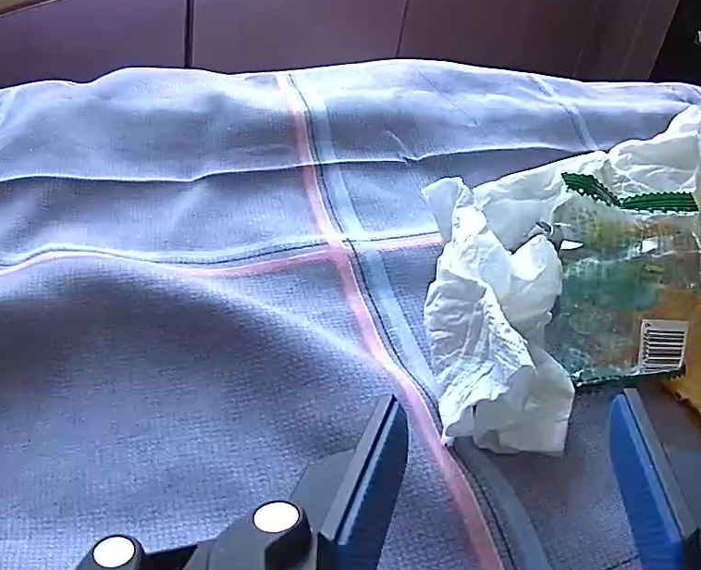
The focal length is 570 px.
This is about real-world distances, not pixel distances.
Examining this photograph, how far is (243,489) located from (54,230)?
0.423 ft

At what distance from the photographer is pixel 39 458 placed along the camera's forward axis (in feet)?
0.484

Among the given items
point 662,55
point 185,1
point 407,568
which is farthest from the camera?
point 662,55

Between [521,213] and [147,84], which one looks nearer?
[521,213]

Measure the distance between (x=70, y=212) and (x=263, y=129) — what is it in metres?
0.102

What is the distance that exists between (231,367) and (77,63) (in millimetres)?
440

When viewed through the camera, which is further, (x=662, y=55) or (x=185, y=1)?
(x=662, y=55)

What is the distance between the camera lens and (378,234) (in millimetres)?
235

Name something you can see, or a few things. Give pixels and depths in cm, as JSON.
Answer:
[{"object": "desk", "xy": [86, 257], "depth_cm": 18.9}, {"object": "white tissue", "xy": [493, 331], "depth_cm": 14.9}]

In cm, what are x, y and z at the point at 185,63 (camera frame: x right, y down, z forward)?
(-19.2, -23.2, 57.0)

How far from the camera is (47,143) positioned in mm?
233

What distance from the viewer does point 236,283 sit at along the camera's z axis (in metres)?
0.205

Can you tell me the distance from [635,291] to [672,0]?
5.054ft

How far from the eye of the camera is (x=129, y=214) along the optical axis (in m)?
0.224

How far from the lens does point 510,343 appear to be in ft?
0.460

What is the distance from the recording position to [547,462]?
16.0cm

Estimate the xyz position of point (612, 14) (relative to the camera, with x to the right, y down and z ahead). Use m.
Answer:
(0.639, -0.705, 1.225)

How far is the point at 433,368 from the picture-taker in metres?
0.188
